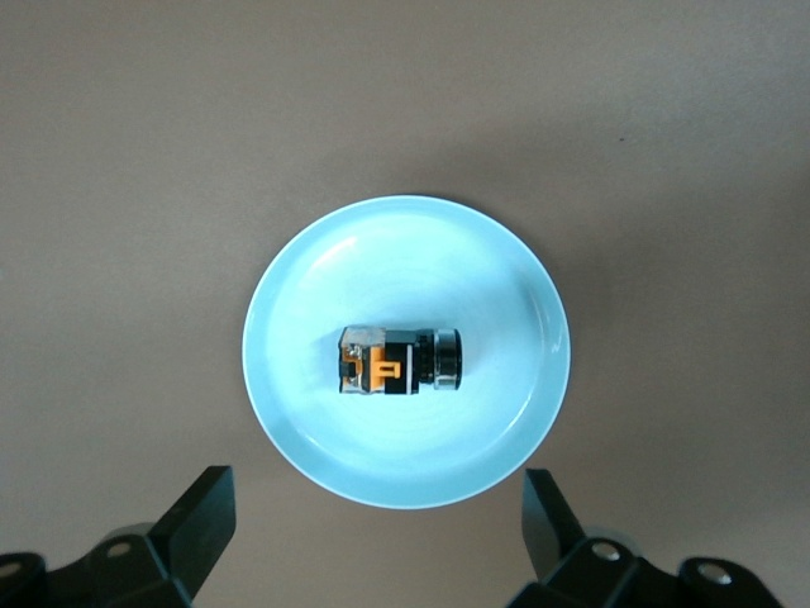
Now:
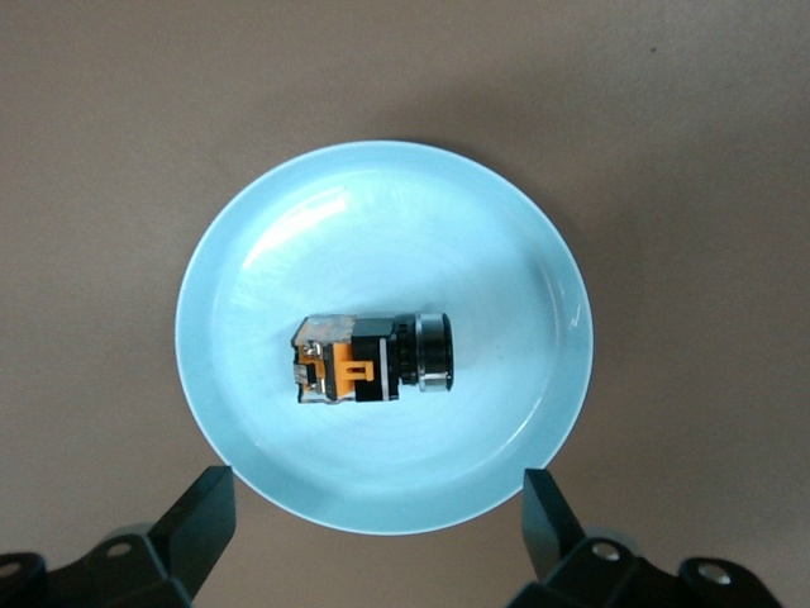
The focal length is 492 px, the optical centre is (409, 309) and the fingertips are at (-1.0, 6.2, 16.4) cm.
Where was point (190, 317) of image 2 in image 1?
[254, 323]
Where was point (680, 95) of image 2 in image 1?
[641, 173]
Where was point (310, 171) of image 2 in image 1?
[357, 215]
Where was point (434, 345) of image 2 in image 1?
[448, 353]
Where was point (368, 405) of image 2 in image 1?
[393, 398]
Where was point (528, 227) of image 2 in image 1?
[522, 265]
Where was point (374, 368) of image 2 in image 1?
[401, 368]
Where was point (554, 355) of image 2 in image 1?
[540, 367]
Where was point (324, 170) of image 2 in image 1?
[368, 214]
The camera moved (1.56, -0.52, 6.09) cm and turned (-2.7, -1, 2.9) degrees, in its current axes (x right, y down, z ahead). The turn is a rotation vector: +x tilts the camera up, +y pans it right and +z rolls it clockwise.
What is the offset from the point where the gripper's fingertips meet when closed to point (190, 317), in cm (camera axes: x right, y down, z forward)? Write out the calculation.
Same point in image 1: (254, 323)
Lens distortion: small
With the camera's turn undone = (254, 323) rotated by (2.7, 1, -2.9) degrees = (264, 307)
Parallax in x = 264 - 190 = 74 px
Pixels from centre = 264 - 409 = -145 px
Depth = (focal length · move right - pixels from centre · move ahead) / parallax = (492 · 1.56 - (-145) · 6.09) / 74 = (767.52 - (-883.05)) / 74 = 1650.57 / 74 = 22.3 cm
Right of the camera = (x - centre x) · depth / focal length = (190 - 409) · 22.3 / 492 = -9.9 cm
Down from the camera = (y - centre y) · depth / focal length = (317 - 309) · 22.3 / 492 = 0.4 cm
Offset = (right, down, depth) - fingertips = (-9.9, 0.4, 22.3) - (-1.0, 6.2, 16.4) = (-8.9, -5.8, 5.9) cm
Between the fingers? no
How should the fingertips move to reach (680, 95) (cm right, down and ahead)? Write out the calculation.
Same point in image 1: (641, 173)
Lens distortion: small
With the camera's turn undone = (641, 173) rotated by (2.7, 1, -2.9) degrees = (647, 134)
Parallax in y = 134 - 95 = 39 px
Pixels from centre = 134 - 309 = -175 px
Depth = (focal length · move down - pixels from centre · move ahead) / parallax = (492 · (-0.52) - (-175) · 6.09) / 39 = (-255.84 - (-1065.75)) / 39 = 809.91 / 39 = 20.8 cm
Right of the camera ≈ 11.6 cm
Down from the camera ≈ -9.2 cm
Offset = (right, down, depth) - fingertips = (11.6, -9.2, 20.8) - (-1.0, 6.2, 16.4) = (12.6, -15.4, 4.4) cm
Between the fingers? no
